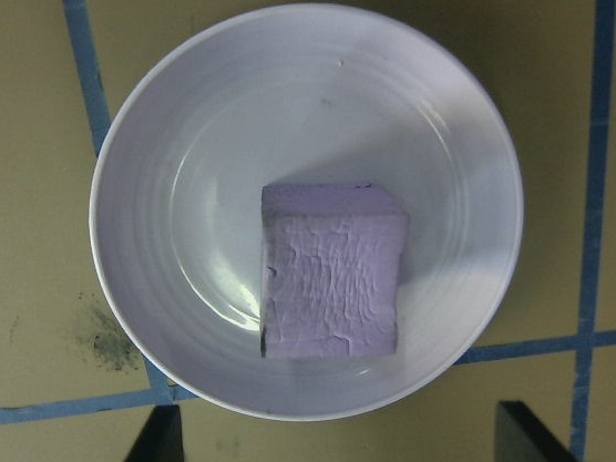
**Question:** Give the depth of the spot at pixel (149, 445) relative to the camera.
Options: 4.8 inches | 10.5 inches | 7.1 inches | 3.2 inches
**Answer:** 4.8 inches

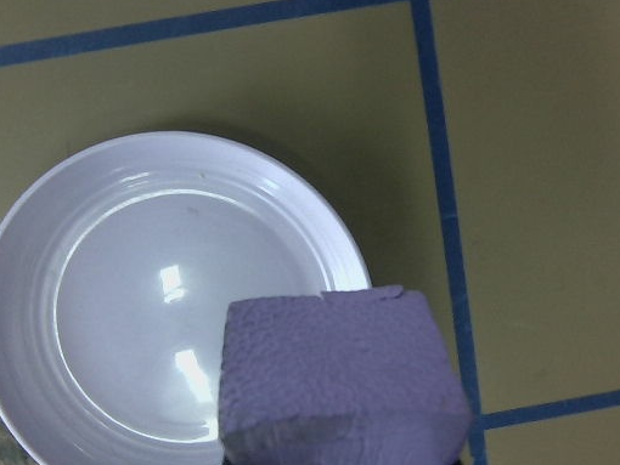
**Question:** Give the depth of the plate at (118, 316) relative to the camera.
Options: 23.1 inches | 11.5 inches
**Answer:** 11.5 inches

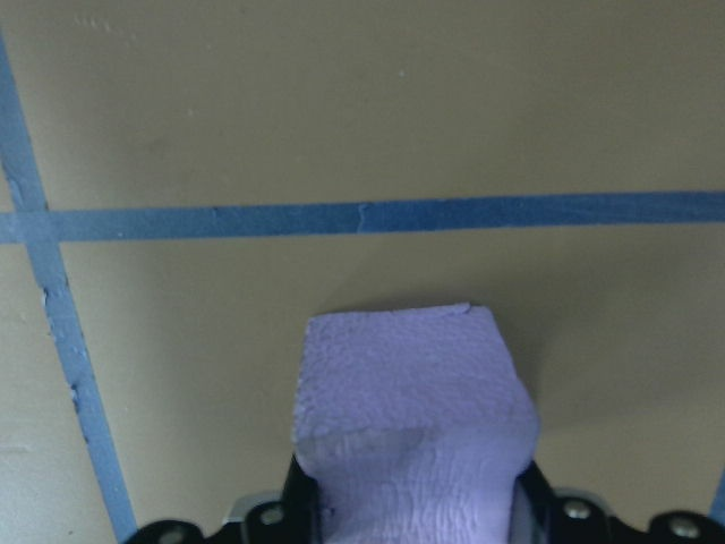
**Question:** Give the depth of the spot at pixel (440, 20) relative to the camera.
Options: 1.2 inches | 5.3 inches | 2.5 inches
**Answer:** 5.3 inches

